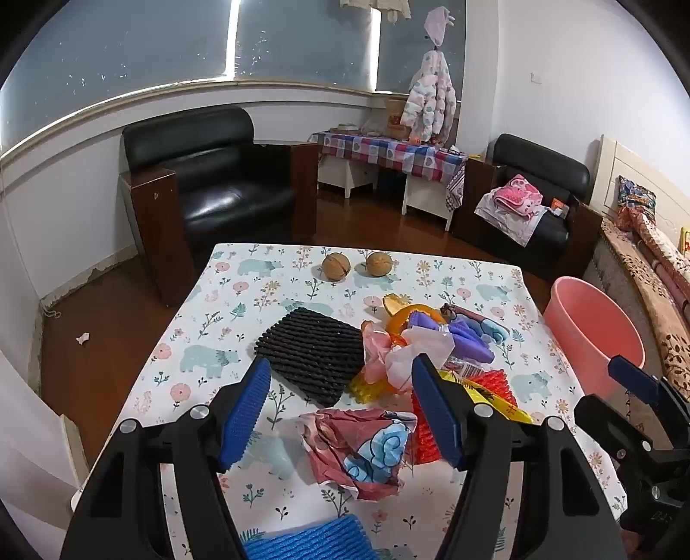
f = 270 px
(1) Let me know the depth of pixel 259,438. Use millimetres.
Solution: ~185 millimetres
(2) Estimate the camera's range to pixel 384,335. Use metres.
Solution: ~0.22 metres
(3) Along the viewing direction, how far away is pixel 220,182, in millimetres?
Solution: ~1204 millimetres
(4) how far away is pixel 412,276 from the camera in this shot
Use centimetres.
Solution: ~38 centimetres
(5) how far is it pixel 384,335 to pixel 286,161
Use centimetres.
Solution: ~114 centimetres
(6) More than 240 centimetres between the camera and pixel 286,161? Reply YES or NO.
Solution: NO
